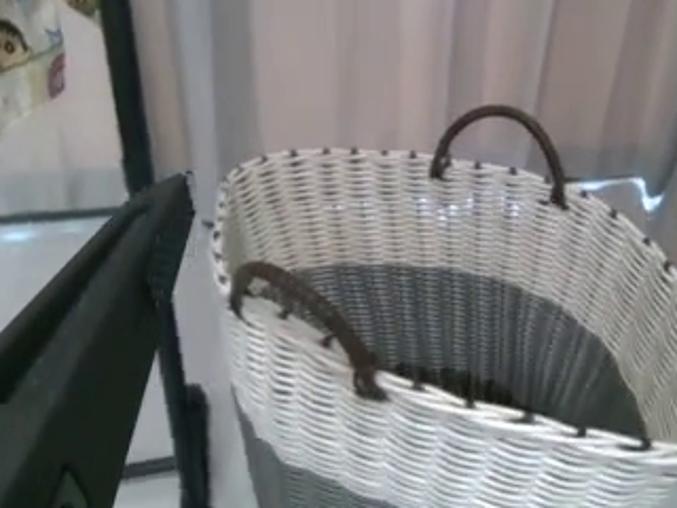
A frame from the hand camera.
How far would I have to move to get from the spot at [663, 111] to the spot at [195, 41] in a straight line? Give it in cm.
around 107.9 cm
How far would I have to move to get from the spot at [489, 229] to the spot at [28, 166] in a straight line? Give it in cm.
around 104.2 cm
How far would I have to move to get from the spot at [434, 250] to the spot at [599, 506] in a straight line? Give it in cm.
around 38.5 cm
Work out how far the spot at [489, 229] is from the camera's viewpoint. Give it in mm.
around 751 mm
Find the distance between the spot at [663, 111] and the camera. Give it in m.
around 1.554 m
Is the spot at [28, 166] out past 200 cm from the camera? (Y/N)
N
